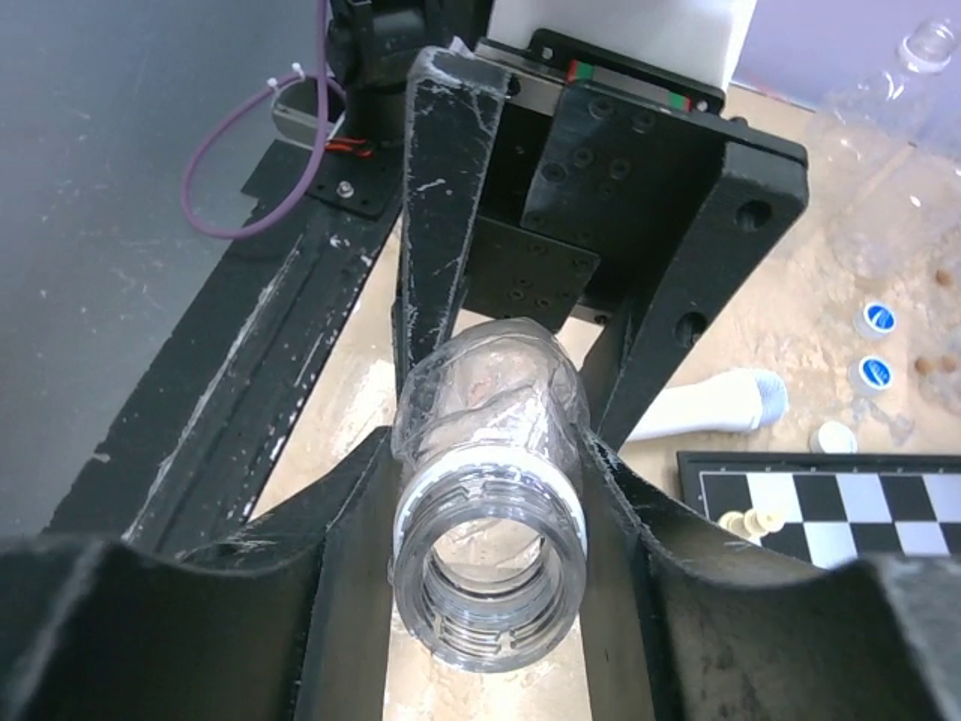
A shout from the camera bounces off each object. Which of the bottle at (491,409) or the white microphone sends its echo back quicker? The bottle.
Were the bottle at (491,409) and the cap at (829,439) swapped, would the camera then see the bottle at (491,409) to the right or left of the cap at (829,439)? Right.
Would moving the gripper rightward in the image take it from the bottle at (491,409) toward the white microphone? Yes.
Where would the white microphone land, bottom or top, once the image is given a quarter-turn clockwise? Bottom.
In the OpenGL convention, where the camera looks down the negative z axis, which object has the more negative z value, the cap at (829,439) or the bottle at (491,409)? The cap.
